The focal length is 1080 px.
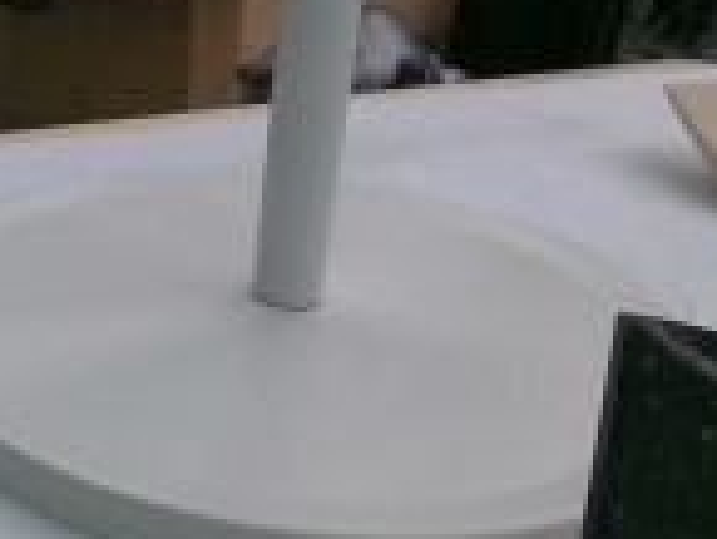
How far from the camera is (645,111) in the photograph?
0.59 meters

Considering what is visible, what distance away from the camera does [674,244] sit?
0.41m

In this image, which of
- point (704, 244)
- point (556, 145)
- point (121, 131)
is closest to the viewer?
point (704, 244)

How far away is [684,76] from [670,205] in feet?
0.81

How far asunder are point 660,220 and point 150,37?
80.43 inches

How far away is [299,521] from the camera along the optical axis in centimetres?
20.6

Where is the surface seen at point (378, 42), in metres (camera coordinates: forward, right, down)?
(2.669, 0.029, -0.539)

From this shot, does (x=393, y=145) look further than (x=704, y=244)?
Yes

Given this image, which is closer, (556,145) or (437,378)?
(437,378)

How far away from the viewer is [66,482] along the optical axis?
0.683 ft

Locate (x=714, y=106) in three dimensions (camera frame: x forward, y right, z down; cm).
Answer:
(48.4, 13.7, -6.5)

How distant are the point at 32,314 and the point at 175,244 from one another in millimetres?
64

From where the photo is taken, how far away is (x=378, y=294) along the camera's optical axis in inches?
12.22

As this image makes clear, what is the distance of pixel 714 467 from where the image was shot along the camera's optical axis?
0.310 feet

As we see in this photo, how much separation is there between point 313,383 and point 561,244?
0.426ft

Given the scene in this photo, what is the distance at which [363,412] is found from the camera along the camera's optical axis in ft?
0.82

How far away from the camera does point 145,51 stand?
235.8cm

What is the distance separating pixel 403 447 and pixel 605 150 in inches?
12.02

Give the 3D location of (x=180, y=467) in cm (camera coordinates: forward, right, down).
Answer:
(21.7, -3.6, 4.0)

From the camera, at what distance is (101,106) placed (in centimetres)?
243.4

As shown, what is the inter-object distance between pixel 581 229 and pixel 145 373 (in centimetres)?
21.0

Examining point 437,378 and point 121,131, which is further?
point 121,131

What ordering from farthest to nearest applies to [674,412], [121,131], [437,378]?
[121,131], [437,378], [674,412]
